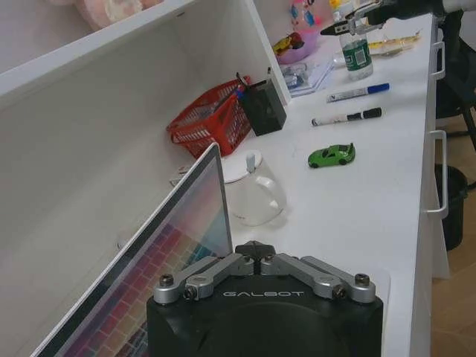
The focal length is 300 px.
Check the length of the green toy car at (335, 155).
Estimated 7.9 cm.

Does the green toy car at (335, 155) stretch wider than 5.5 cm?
no

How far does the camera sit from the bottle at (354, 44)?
67.8 cm, roughly.

